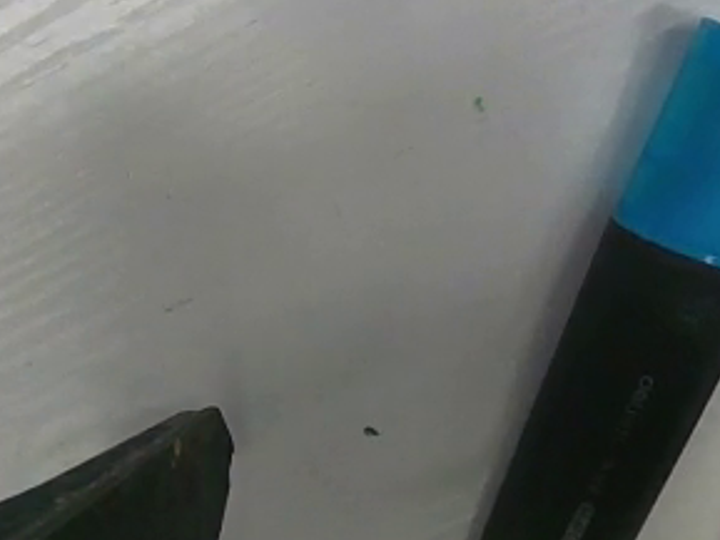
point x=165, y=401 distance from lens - 6.3 in
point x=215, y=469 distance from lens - 6.0 in
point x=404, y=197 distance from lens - 5.9 in
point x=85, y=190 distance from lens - 5.9 in
